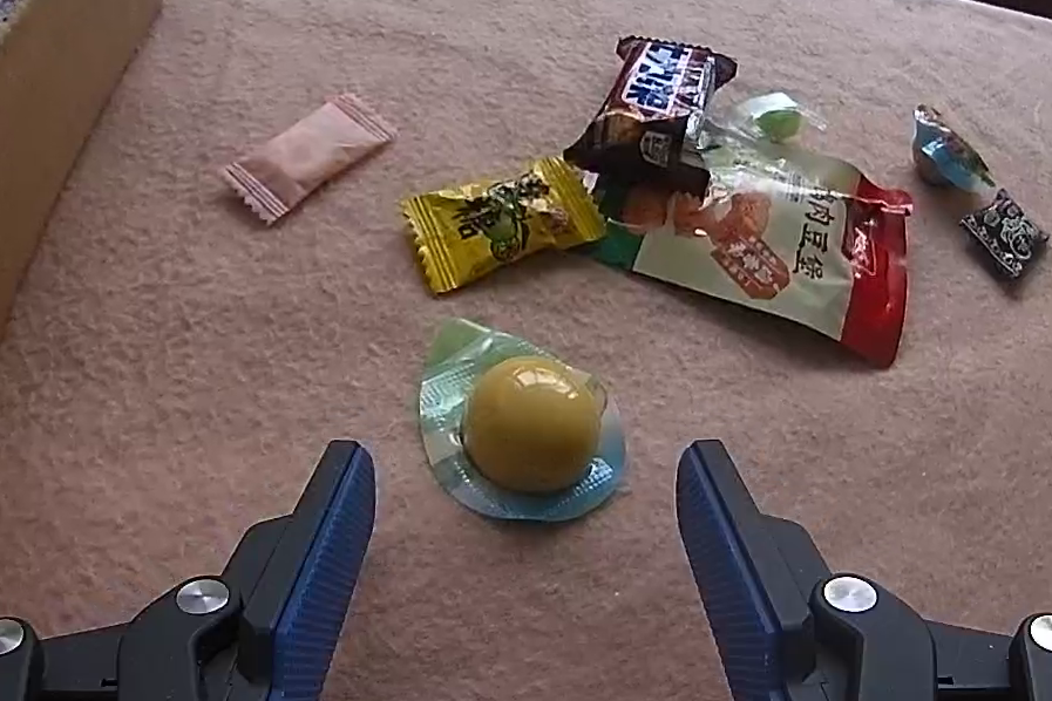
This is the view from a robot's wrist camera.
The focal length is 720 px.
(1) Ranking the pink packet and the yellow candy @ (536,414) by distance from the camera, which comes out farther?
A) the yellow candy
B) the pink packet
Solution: B
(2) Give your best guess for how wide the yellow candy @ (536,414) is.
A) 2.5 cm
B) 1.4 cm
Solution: A
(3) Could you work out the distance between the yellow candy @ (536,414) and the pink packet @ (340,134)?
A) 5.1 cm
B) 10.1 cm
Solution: B
